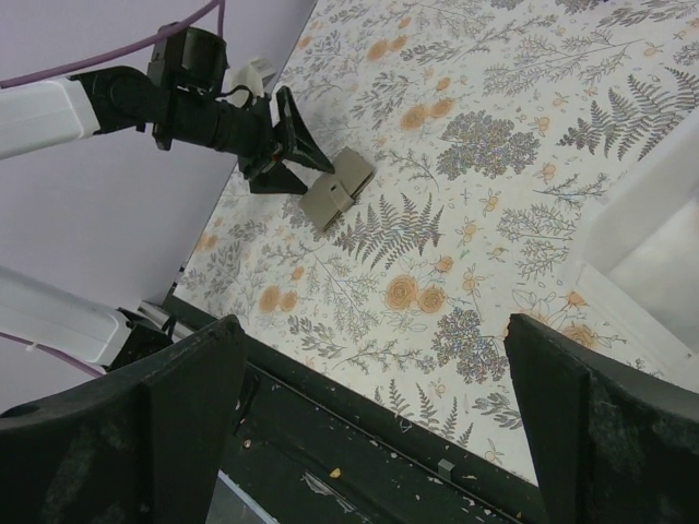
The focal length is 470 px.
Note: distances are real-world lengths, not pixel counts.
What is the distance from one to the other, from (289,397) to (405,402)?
0.159 metres

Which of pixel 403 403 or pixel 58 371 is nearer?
pixel 403 403

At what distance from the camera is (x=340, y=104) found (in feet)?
2.356

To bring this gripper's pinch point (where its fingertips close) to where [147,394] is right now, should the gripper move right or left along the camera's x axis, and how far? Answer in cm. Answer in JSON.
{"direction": "left", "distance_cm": 4.6}

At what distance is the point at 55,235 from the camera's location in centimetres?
77.3

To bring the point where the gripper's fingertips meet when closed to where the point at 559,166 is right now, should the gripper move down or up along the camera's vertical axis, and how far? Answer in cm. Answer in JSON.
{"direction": "up", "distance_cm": 11.1}

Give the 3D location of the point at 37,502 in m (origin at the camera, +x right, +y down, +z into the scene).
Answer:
(-0.040, 0.031, 0.062)

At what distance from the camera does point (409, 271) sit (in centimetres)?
50.4

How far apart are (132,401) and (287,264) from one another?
0.562 metres

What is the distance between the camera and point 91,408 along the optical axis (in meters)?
0.078

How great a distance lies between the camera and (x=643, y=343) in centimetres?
30.4

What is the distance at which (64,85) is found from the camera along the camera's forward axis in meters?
0.449

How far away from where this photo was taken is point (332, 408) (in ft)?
1.650

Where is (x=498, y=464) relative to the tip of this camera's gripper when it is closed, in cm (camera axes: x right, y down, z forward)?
(11.1, 14.2, 21.9)

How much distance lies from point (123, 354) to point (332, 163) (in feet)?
1.133

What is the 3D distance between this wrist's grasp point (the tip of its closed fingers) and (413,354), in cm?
32.5

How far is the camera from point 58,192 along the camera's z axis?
2.509 ft

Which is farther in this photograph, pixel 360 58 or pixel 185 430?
pixel 360 58

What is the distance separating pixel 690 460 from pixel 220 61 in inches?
22.29

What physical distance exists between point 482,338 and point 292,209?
366 mm

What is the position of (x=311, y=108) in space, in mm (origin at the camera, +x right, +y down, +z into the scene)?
(-59, -246, 766)

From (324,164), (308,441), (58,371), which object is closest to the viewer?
(308,441)

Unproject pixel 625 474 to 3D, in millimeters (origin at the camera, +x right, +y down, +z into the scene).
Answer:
(46, 36, 75)

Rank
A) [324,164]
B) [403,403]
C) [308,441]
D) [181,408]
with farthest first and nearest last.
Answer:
[324,164] → [308,441] → [403,403] → [181,408]

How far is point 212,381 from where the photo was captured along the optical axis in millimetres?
121

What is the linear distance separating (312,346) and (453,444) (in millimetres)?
211
